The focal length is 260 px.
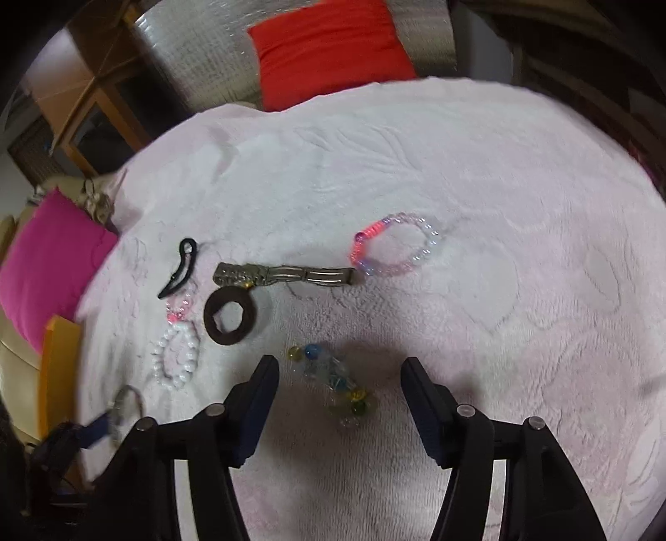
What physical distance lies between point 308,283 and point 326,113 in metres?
0.316

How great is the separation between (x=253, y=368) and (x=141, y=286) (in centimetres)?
22.9

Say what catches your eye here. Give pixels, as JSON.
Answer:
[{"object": "metal watch band", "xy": [283, 274]}, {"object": "magenta cushion", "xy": [45, 266]}]

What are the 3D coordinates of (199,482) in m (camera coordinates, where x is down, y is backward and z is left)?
(0.047, -0.043, 0.034)

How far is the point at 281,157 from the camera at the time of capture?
0.929ft

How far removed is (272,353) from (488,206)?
18.4 centimetres

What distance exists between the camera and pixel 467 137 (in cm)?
20.6

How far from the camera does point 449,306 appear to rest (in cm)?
13.5

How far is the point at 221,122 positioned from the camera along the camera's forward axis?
401mm

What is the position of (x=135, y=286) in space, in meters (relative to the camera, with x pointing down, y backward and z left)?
(-0.009, -0.262, 0.267)

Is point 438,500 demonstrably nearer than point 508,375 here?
Yes

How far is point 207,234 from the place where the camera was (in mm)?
245

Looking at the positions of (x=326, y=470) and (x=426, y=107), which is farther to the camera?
(x=426, y=107)

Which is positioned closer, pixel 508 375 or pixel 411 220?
pixel 508 375

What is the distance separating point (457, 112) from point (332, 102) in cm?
22.6

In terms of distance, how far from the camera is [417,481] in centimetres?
9.7

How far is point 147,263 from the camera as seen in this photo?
0.276 meters

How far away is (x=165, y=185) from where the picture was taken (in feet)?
1.369
